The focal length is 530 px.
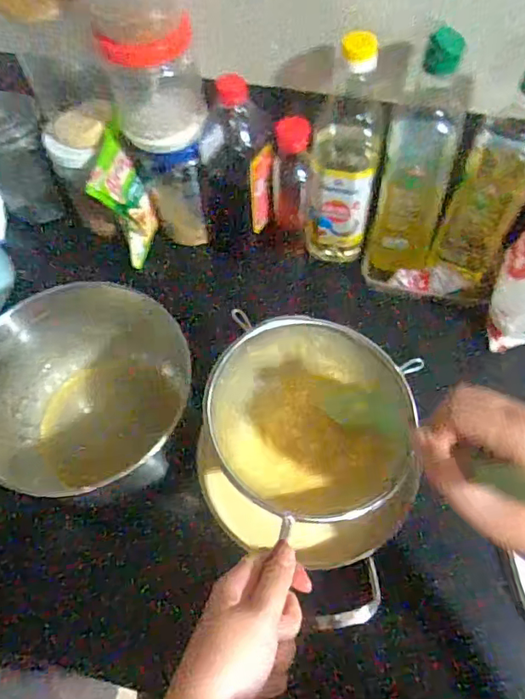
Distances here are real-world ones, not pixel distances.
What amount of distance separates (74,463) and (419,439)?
46.9 centimetres

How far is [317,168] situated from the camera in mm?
613

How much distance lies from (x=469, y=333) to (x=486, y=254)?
99 mm

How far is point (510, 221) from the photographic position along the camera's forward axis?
1.964ft

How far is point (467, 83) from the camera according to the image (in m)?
0.55

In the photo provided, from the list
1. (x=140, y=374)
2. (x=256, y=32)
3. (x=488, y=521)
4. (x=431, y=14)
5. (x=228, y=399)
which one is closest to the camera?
(x=488, y=521)

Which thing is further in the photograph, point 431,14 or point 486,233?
point 486,233

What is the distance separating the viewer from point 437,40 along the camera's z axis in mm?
470

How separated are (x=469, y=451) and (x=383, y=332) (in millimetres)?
398

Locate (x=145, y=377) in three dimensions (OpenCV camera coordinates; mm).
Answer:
(-155, 38, 705)

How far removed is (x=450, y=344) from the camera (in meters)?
0.67

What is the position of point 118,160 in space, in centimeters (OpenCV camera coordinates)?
(-17.5, -22.9, 64.6)

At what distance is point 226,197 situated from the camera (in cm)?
71.9

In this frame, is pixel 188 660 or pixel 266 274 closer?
pixel 188 660

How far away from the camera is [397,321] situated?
0.69 metres

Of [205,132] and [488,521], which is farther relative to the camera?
[205,132]

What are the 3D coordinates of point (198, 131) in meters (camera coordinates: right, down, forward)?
(-0.073, -0.247, 0.604)

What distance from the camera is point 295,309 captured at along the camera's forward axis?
0.75 meters

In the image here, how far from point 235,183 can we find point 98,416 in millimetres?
350

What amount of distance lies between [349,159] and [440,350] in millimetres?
264

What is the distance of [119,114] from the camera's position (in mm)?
579

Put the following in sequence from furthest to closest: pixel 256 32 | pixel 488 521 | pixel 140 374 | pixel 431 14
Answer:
1. pixel 140 374
2. pixel 256 32
3. pixel 431 14
4. pixel 488 521

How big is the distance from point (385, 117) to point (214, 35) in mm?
219
